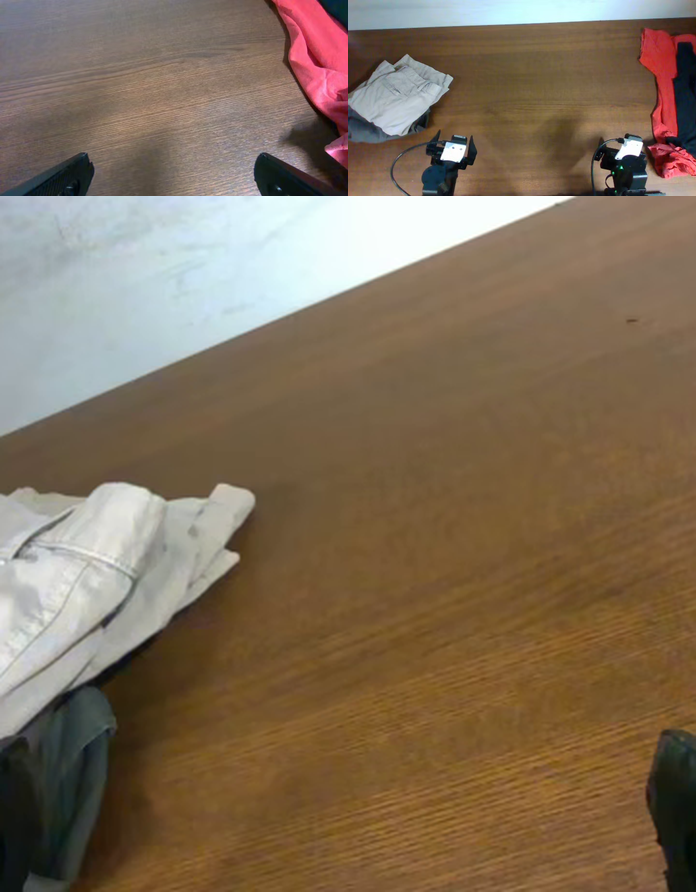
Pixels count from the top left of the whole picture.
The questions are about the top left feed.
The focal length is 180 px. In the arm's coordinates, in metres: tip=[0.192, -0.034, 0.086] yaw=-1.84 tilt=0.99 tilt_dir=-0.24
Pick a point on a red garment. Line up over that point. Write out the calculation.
Red garment: at (315, 49)
Where the gripper would land: (176, 184)
Gap right in the image ~ 0.197 m
Gap up in the image ~ 0.172 m
Image right, in the arm's axes = (cos(yaw), sin(yaw)) = (cos(-1.84), sin(-1.84)) = (-0.266, -0.964)
Image up, in the arm's axes = (-sin(yaw), cos(yaw)) = (0.964, -0.266)
Move = gap right * image right + gap up * image up = 0.197 * (-0.266, -0.964) + 0.172 * (0.964, -0.266) = (0.113, -0.236) m
Target = tip + move = (0.192, -0.034) + (0.113, -0.236) = (0.305, -0.270) m
Length of the move = sqrt(0.113**2 + (-0.236)**2) = 0.262 m
Lined up already (within 0.02 m)? 0.262 >= 0.02, so no
